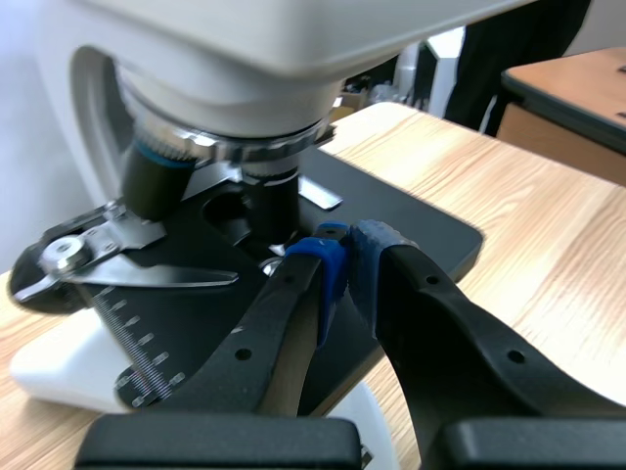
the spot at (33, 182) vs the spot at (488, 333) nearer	the spot at (488, 333)
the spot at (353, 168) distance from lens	20.2 cm
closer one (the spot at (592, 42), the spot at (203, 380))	the spot at (203, 380)
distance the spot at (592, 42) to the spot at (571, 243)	151.7 cm
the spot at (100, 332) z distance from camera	27.7 cm
